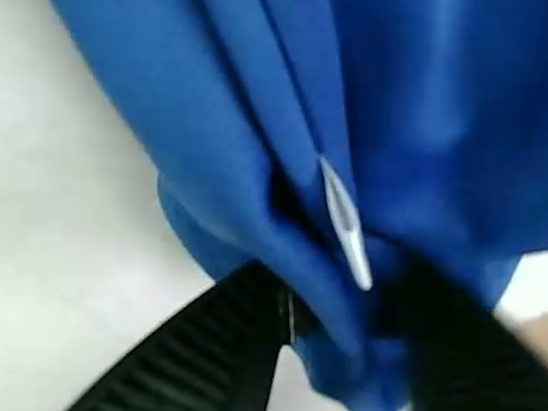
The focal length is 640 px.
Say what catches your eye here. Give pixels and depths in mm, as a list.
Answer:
- blue shirt (454,47): 125 mm
- small pale tag (346,225): 123 mm

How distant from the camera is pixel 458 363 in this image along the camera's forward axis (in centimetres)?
9.4

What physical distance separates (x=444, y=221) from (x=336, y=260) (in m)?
0.03

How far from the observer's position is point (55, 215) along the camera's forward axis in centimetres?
16.8

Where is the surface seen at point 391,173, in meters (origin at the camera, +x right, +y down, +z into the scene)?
(0.025, -0.007, 0.133)

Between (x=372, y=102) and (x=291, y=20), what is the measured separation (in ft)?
0.08

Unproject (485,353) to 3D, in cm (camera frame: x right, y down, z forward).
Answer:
(3.2, 2.3, 9.6)

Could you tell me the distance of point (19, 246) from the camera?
17.3 centimetres

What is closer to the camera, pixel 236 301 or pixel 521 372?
pixel 521 372

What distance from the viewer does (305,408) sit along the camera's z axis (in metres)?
0.21

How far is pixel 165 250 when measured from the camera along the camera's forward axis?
175 millimetres

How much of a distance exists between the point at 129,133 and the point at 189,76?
1.70 inches

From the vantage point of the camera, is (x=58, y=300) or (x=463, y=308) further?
(x=58, y=300)

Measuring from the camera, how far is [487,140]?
13.4cm

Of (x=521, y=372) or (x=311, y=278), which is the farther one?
(x=311, y=278)

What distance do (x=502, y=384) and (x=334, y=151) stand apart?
2.14 inches

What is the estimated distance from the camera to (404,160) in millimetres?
132

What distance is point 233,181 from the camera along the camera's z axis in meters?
0.12
